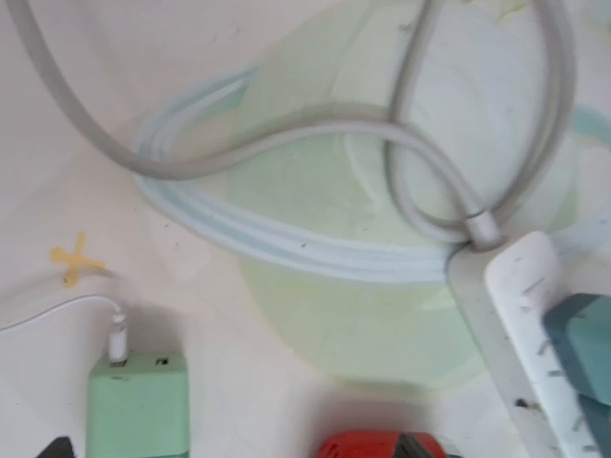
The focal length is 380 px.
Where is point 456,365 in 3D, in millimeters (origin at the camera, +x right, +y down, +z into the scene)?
(78, 69, 221)

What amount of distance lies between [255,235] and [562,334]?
0.477ft

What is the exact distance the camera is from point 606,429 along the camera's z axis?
201 mm

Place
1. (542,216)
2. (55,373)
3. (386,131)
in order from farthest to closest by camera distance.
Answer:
(542,216), (386,131), (55,373)

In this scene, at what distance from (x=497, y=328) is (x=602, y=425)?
0.059 metres

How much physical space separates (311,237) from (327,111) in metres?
0.059

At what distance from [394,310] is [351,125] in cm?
9.1

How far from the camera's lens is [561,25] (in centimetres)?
24.6

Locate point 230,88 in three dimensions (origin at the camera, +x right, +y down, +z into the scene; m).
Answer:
(-0.037, -0.063, 0.181)

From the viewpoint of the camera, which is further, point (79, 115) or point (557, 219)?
point (557, 219)

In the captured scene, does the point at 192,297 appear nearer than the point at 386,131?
Yes

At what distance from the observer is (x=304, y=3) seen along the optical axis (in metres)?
0.195

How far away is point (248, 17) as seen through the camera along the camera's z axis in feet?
0.608

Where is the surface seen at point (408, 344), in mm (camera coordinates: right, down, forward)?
(51, 57, 211)

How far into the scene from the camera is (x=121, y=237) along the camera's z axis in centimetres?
16.3

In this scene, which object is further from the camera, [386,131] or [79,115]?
[386,131]

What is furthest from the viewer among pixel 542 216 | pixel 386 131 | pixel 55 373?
pixel 542 216

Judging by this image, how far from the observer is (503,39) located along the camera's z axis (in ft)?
0.765

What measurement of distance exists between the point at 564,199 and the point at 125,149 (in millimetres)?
239

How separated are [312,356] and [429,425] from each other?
75mm

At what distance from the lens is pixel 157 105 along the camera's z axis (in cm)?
16.9

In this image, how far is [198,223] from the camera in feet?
0.573

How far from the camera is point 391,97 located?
8.27 inches
